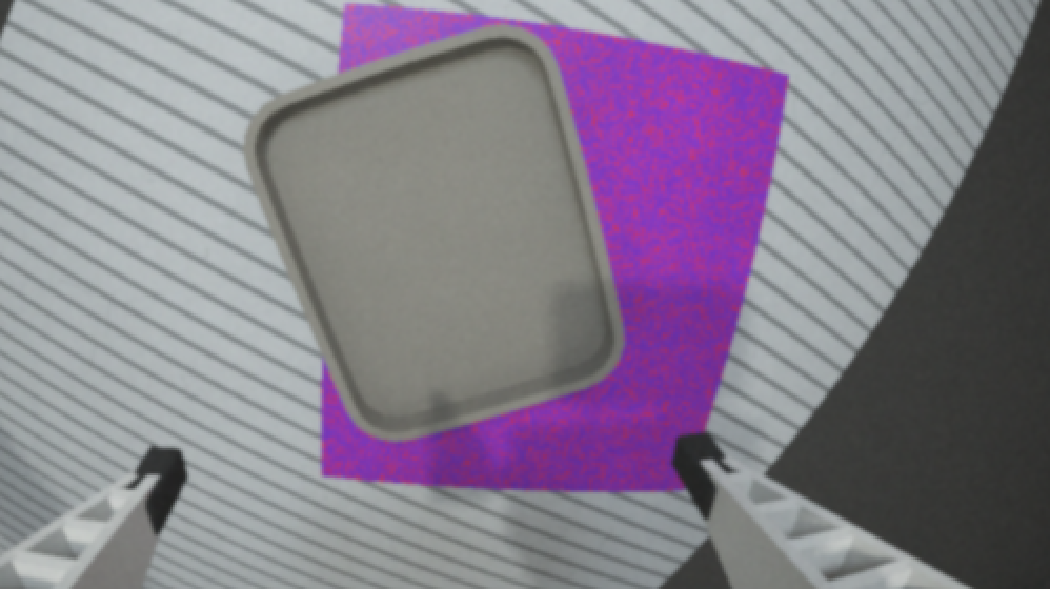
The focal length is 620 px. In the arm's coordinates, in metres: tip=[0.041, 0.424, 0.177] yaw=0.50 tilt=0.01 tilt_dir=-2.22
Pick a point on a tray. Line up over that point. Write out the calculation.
Tray: at (440, 232)
Spot straight below the gripper: (427, 198)
Offset right in the picture: about 0.007 m
Offset up in the picture: about -0.018 m
Picture right, in the arm's axes = (cos(yaw), sin(yaw)) = (cos(0.50), sin(0.50)) = (0.878, 0.479)
Picture up, in the arm's axes = (-sin(yaw), cos(yaw)) = (-0.479, 0.878)
Move = offset right * picture right + offset up * picture up = 0.007 * (0.878, 0.479) + (-0.018) * (-0.479, 0.878) = (0.015, -0.012) m
Goal = tip + move = (0.041, 0.424) + (0.015, -0.012) = (0.056, 0.412) m
Distance to move = sqrt(0.015^2 + (-0.012)^2) = 0.019 m
Lined up before moving (within 0.02 m)? 0.019 < 0.02, so yes
